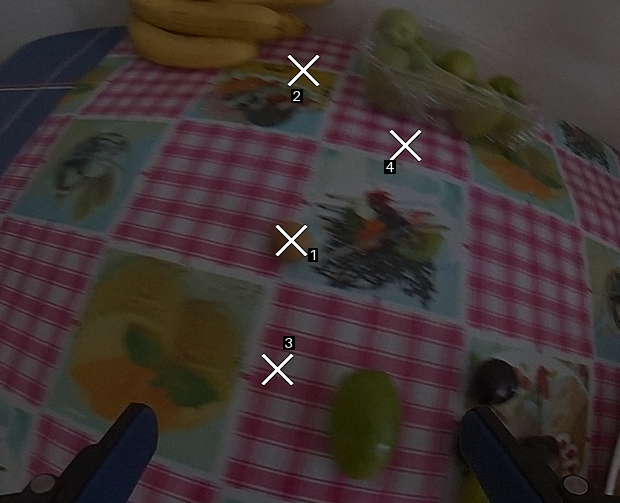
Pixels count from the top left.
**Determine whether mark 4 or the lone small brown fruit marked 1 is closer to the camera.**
the lone small brown fruit marked 1

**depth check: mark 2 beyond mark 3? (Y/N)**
Y

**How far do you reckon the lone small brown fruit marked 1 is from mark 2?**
approx. 22.6 centimeters

